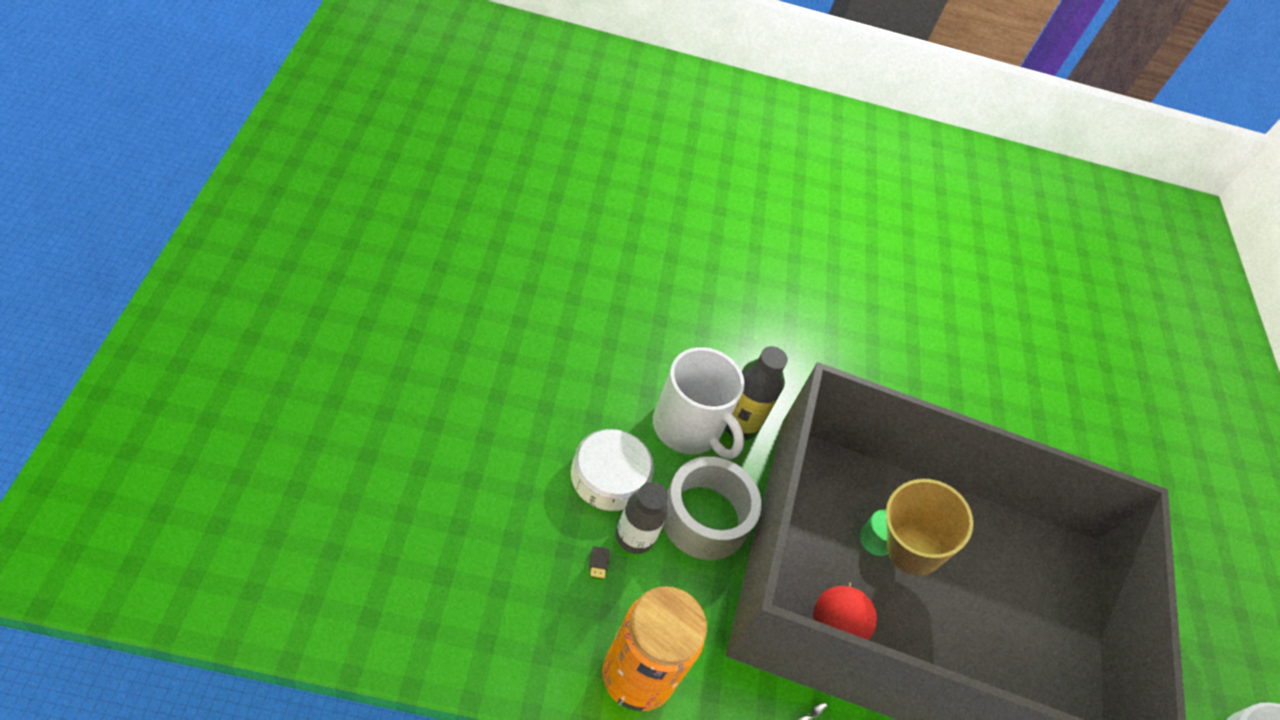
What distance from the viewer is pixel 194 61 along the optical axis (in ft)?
7.743

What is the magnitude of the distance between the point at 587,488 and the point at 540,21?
0.842m

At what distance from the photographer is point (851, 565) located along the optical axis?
1.030 metres

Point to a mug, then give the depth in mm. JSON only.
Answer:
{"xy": [705, 388], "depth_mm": 1102}

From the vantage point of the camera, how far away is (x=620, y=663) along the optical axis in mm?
841

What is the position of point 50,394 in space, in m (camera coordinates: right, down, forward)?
(-1.085, 0.063, 1.764)

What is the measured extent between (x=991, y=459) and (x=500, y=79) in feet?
2.810

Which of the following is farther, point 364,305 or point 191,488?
point 364,305

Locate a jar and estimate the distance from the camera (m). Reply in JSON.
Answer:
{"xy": [654, 648], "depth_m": 0.793}

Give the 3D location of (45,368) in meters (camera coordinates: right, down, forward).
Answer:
(-1.112, 0.016, 1.792)

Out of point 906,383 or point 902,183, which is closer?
point 906,383

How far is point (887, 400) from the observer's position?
1039mm

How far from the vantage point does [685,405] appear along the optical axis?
1.012 meters

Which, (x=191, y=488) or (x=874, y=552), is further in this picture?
(x=874, y=552)

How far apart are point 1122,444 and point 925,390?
26.4 centimetres

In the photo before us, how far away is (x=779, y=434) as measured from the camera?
111.3cm

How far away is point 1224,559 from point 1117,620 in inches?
8.94

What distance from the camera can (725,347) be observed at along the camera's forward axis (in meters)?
1.180

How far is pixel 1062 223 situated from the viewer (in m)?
1.463
